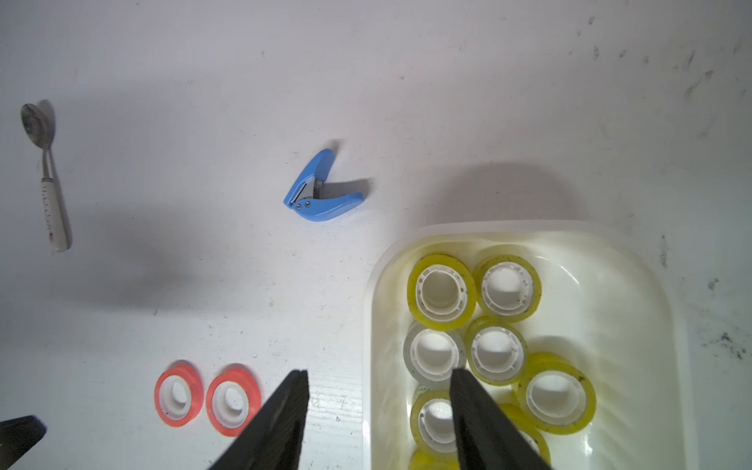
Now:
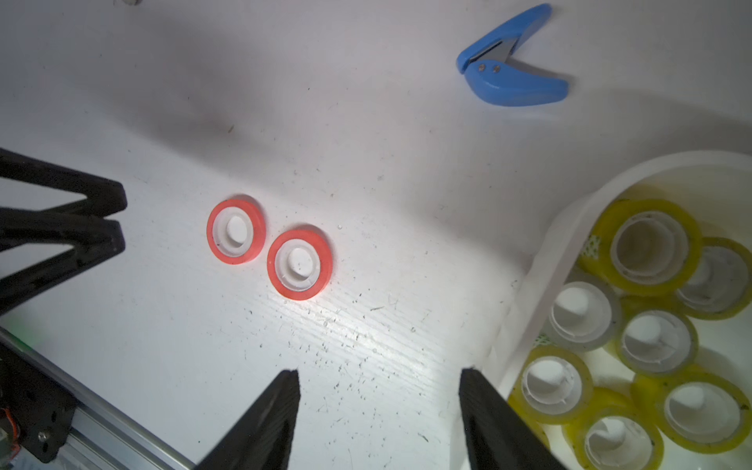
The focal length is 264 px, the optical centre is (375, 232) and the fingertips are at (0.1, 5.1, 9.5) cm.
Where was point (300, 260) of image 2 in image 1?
[234, 397]
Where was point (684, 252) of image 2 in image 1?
[463, 285]
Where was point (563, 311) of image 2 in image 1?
[435, 352]
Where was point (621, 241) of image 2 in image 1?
[427, 294]
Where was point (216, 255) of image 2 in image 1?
[167, 423]
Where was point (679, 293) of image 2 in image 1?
[496, 307]
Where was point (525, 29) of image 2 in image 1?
[317, 171]
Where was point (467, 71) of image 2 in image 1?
[292, 210]
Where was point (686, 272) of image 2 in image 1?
[472, 298]
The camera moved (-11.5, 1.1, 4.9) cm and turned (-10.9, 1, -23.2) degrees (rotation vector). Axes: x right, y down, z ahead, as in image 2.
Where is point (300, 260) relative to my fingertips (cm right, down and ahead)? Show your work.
Match in image 1: (234, 397)
Lens distortion: small
With the camera's turn undone = (234, 397) rotated by (10.9, -1, 23.2) degrees = (198, 274)
Disparity in x = 198 - 300 = -102 px
Pixels from centre = 198 - 375 = -177 px
Depth = (focal length * move right - pixels from centre * move ahead) / disparity = (264 * (-11.5) - (-177) * 4.9) / (-102) = (-3036 - (-867.3)) / (-102) = -2168.7 / (-102) = 21.3 cm
Right of the camera ≈ -6.1 cm
Down from the camera ≈ 2.1 cm
From the fingertips = (right, down, depth) - fingertips = (-6.1, 2.1, 21.3) - (0.1, 5.1, 9.5) = (-6.2, -3.0, 11.8) cm
Is that point where the fingertips would close? no
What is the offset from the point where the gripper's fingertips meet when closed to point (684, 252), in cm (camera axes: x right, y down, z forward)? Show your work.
Match in image 1: (463, 285)
Lens distortion: small
With the camera's turn undone = (463, 285) rotated by (10.9, -1, 23.2) degrees = (438, 263)
Disparity in x = 438 - 684 = -246 px
Pixels from centre = 438 - 375 = 63 px
Depth = (focal length * move right - pixels from centre * move ahead) / disparity = (264 * (-11.5) - 63 * 4.9) / (-246) = (-3036 - 308.7) / (-246) = -3344.7 / (-246) = 13.6 cm
Right of the camera = (x - centre x) * depth / focal length = (684 - 375) * 13.6 / 264 = 15.9 cm
Down from the camera = (y - centre y) * depth / focal length = (252 - 232) * 13.6 / 264 = 1.0 cm
From the fingertips = (right, down, depth) - fingertips = (15.9, 1.0, 13.6) - (0.1, 5.1, 9.5) = (15.8, -4.1, 4.1) cm
Is that point where the fingertips would close? no
